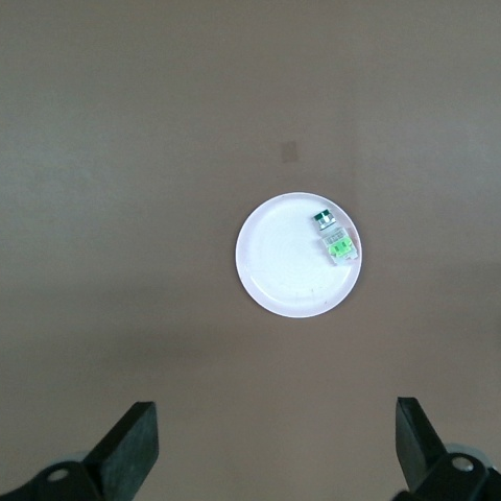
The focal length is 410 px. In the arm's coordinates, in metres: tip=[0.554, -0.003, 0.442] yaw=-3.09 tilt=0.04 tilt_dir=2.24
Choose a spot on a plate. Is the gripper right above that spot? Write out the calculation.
Plate: at (286, 268)
Spot straight below the gripper: (290, 260)
Error right in the picture ≈ -0.008 m
Error up in the picture ≈ -0.013 m
Picture right, in the arm's axes = (cos(yaw), sin(yaw)) = (cos(-3.09), sin(-3.09)) = (-0.999, -0.052)
Picture up, in the arm's axes = (-sin(yaw), cos(yaw)) = (0.052, -0.999)
Move = error right * picture right + error up * picture up = -0.008 * (-0.999, -0.052) + (-0.013) * (0.052, -0.999) = (0.007, 0.013) m
Goal = tip + move = (0.554, -0.003) + (0.007, 0.013) = (0.561, 0.010) m
Distance to move = sqrt(0.007^2 + 0.013^2) = 0.015 m
Lined up (within 0.02 m)? 0.015 < 0.02, so yes
